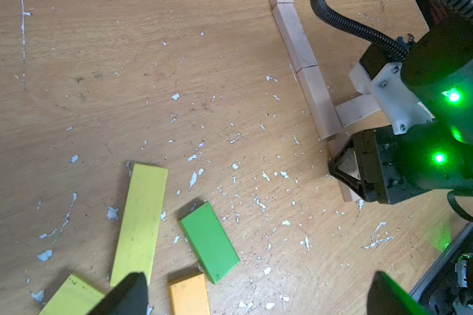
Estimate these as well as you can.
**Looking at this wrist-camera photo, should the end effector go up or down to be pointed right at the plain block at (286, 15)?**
up

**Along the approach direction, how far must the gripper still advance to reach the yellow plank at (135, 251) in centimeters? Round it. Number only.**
9

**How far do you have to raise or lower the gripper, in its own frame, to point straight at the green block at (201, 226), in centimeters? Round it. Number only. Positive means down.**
9

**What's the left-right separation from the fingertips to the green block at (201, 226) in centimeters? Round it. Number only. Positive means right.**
-4

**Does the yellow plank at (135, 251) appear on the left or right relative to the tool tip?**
left

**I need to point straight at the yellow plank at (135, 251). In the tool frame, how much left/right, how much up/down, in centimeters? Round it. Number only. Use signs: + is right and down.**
(-9, 9)

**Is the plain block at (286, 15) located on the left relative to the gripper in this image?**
No

